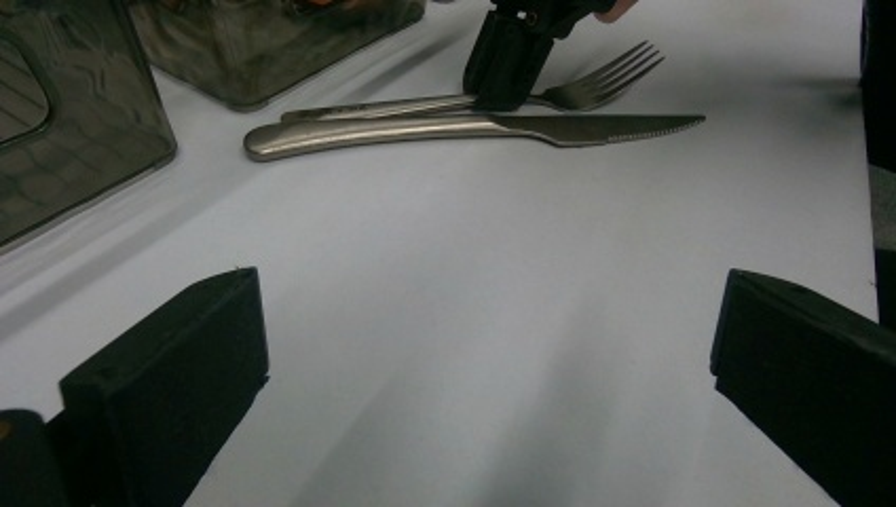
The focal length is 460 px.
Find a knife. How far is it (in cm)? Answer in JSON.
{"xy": [275, 142], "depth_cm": 19.0}
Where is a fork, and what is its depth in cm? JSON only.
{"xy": [588, 91], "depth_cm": 25.1}
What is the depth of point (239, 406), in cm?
8.1
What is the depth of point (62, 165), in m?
0.150
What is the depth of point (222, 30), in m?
0.181
